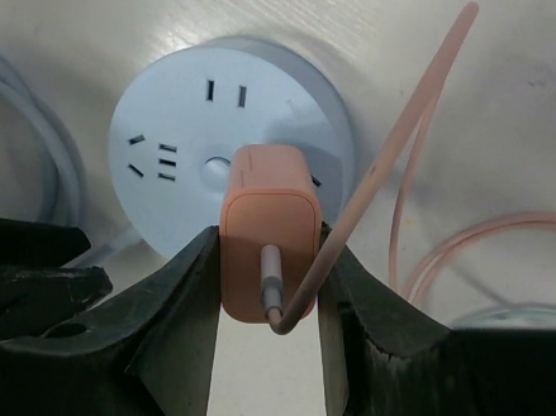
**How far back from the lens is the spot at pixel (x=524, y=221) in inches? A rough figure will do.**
8 in

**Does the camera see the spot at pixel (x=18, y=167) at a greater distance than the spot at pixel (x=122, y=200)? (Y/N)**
Y

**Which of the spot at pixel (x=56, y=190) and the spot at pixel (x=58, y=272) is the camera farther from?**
the spot at pixel (x=56, y=190)

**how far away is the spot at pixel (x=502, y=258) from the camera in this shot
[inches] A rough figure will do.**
8 in

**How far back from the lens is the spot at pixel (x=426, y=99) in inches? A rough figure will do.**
7 in

